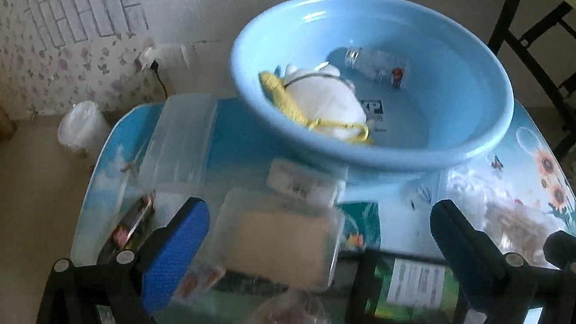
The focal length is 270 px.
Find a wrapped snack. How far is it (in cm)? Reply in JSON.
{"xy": [134, 220], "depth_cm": 17.7}
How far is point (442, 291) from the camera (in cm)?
14.6
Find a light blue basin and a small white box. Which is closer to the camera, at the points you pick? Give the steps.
Light blue basin: pixel (481, 147), depth ≈ 14.7 cm
Small white box: pixel (303, 181), depth ≈ 17.0 cm
Comparison: 14.7 < 17.0
Answer: light blue basin
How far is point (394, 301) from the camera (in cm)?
14.5
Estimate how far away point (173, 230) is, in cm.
7.7
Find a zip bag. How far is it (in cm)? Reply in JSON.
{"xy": [177, 138], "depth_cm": 22.8}
